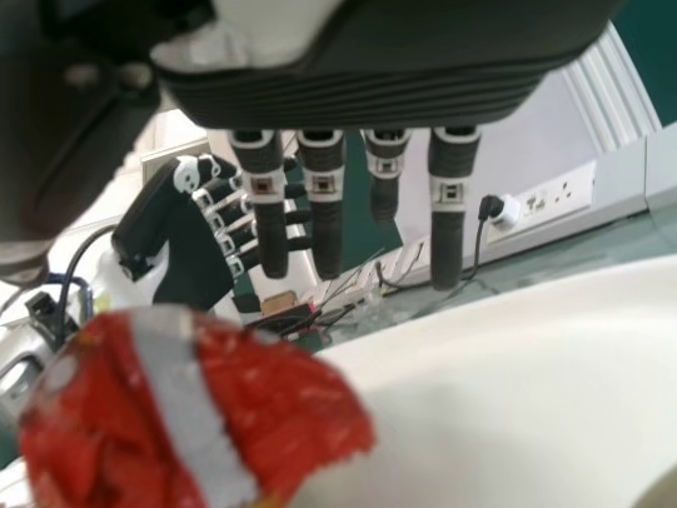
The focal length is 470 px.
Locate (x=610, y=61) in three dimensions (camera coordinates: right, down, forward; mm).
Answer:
(400, -284, 596)

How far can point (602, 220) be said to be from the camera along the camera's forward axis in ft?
1.969

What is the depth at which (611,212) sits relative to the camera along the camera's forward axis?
581 millimetres

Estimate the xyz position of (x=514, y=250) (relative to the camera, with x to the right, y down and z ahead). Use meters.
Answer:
(0.290, -0.005, 0.744)

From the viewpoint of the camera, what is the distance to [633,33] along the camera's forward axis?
0.540 meters

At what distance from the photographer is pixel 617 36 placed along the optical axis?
0.566 metres

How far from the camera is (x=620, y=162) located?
0.594 m

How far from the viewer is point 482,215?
0.802 metres

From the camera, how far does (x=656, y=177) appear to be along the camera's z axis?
514 mm

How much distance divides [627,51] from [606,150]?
0.160 m

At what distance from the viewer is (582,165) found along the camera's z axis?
67.3 cm

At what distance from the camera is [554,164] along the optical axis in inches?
29.71

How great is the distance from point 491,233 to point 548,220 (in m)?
0.123

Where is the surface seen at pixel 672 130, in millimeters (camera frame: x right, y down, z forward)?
(436, -161, 514)
